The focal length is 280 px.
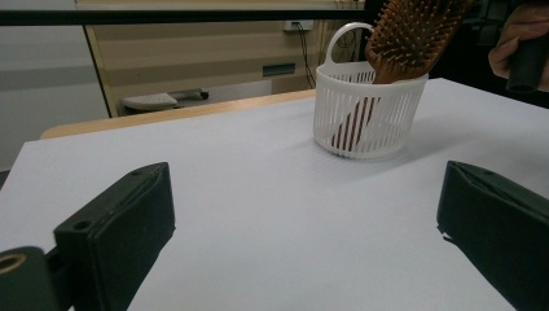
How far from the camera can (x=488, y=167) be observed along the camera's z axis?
330mm

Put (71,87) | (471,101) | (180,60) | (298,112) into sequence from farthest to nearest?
(180,60) > (71,87) > (471,101) > (298,112)

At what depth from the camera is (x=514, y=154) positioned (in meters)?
0.359

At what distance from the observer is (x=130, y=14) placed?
0.922 m

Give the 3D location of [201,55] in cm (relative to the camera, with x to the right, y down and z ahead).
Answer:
(-36.5, -49.9, 138.9)

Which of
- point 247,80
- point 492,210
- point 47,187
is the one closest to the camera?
point 492,210

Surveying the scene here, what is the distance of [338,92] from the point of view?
298mm

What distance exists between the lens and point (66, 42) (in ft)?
3.598

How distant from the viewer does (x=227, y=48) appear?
1431 millimetres

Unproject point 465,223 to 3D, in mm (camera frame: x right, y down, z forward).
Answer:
(55, 19, 80)

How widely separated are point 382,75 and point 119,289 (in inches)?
13.15

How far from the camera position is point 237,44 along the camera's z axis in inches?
56.94

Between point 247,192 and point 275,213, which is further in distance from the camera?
point 247,192

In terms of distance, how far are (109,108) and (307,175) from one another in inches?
50.76

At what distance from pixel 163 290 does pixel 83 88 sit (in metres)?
1.305

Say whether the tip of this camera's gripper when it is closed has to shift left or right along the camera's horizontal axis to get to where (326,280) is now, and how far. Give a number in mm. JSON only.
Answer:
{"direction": "right", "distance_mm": 27}

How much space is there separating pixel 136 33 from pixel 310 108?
1079mm

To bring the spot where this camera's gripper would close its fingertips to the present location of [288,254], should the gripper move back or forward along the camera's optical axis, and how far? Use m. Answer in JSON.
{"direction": "forward", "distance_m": 0.100}

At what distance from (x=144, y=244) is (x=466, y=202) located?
0.292 feet

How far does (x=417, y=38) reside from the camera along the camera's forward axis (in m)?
0.309

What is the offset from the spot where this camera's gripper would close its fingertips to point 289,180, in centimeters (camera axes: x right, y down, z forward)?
(0.5, 1.9, 18.3)

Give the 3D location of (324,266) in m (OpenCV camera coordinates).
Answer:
(0.036, 0.081, 0.206)

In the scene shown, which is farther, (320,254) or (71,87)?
(71,87)

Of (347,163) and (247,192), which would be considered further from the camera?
(347,163)

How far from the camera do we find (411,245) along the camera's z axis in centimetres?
22.5

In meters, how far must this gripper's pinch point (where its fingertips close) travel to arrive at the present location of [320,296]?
0.114

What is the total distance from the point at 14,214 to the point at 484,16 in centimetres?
50.6
